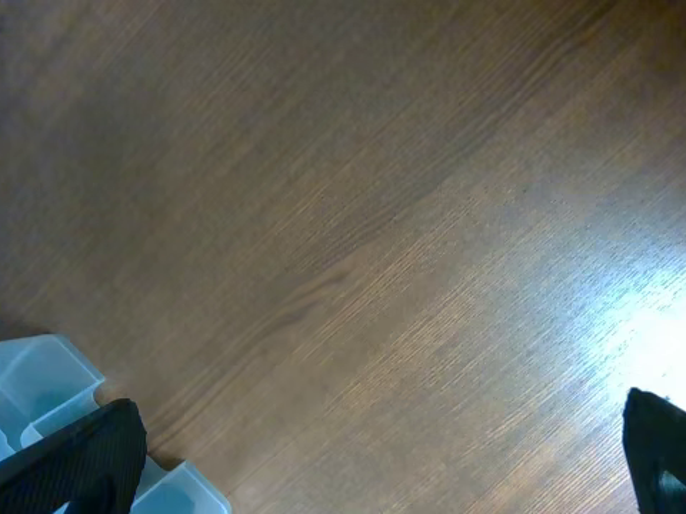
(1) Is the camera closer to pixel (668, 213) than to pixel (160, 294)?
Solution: yes
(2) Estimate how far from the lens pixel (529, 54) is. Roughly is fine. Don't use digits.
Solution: thirty-seven centimetres
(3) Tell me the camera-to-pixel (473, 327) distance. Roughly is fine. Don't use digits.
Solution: thirty-eight centimetres
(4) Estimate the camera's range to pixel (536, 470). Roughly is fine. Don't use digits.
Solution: thirty-eight centimetres
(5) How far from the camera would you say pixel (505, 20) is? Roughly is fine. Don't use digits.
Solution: thirty-seven centimetres
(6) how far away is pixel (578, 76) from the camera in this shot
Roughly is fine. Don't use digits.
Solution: thirty-six centimetres
